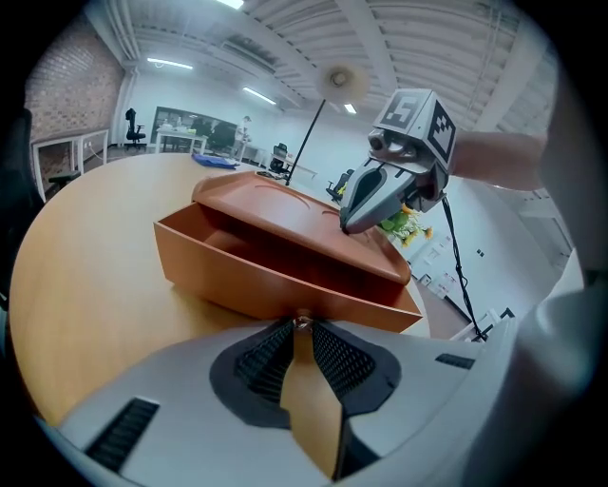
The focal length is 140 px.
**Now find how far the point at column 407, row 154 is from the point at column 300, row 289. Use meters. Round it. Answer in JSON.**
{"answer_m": 0.18}

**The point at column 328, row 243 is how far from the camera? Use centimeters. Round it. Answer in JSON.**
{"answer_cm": 13}

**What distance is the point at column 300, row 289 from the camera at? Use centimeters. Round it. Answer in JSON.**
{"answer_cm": 10}

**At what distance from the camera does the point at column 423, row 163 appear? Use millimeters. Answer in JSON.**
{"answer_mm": 115}

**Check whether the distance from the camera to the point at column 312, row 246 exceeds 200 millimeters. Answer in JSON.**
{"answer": false}

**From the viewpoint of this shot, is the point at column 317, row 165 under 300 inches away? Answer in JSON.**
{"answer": true}

